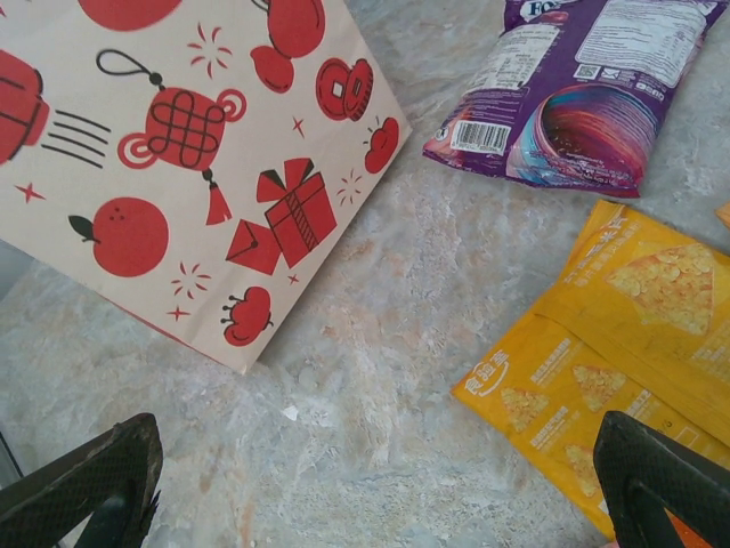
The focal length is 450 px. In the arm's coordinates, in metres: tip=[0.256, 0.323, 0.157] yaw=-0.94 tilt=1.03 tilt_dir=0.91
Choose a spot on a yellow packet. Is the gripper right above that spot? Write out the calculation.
Yellow packet: pixel (642, 293)
Spot straight below the gripper: (509, 486)
Offset right in the image ≈ 0.075 m
Offset up in the image ≈ 0.075 m
Image right, in the arm's axes = (cos(yaw), sin(yaw)) = (cos(-0.94), sin(-0.94)) = (0.590, -0.808)
Image up, in the arm's axes = (-sin(yaw), cos(yaw)) = (0.808, 0.590)
Move = offset right × image right + offset up × image up = 0.075 × (0.590, -0.808) + 0.075 × (0.808, 0.590) = (0.105, -0.016) m
New position = tip + move = (0.256, 0.323) + (0.105, -0.016) = (0.361, 0.307) m
Length of the move = √(0.105² + (-0.016)²) = 0.106 m
Lined up (within 0.02 m)? 0.106 ≥ 0.02, so no
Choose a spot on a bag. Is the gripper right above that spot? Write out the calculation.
Bag: pixel (194, 147)
Spot straight below the gripper: (509, 486)
Offset right in the image ≈ -0.106 m
Offset up in the image ≈ 0.146 m
Image right, in the arm's axes = (cos(yaw), sin(yaw)) = (cos(-0.94), sin(-0.94)) = (0.590, -0.808)
Image up, in the arm's axes = (-sin(yaw), cos(yaw)) = (0.808, 0.590)
Move = offset right × image right + offset up × image up = -0.106 × (0.590, -0.808) + 0.146 × (0.808, 0.590) = (0.055, 0.172) m
New position = tip + move = (0.256, 0.323) + (0.055, 0.172) = (0.311, 0.495) m
Length of the move = √(0.055² + 0.172²) = 0.181 m
Lined up (within 0.02 m)? 0.181 ≥ 0.02, so no
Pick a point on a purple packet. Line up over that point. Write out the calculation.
Purple packet: pixel (564, 109)
Spot straight below the gripper: (509, 486)
Offset right in the image ≈ 0.064 m
Offset up in the image ≈ 0.188 m
Image right, in the arm's axes = (cos(yaw), sin(yaw)) = (cos(-0.94), sin(-0.94)) = (0.590, -0.808)
Image up, in the arm's axes = (-sin(yaw), cos(yaw)) = (0.808, 0.590)
Move = offset right × image right + offset up × image up = 0.064 × (0.590, -0.808) + 0.188 × (0.808, 0.590) = (0.190, 0.059) m
New position = tip + move = (0.256, 0.323) + (0.190, 0.059) = (0.446, 0.382) m
Length of the move = √(0.190² + 0.059²) = 0.199 m
Lined up to begin with (within 0.02 m)? 0.199 ≥ 0.02, so no
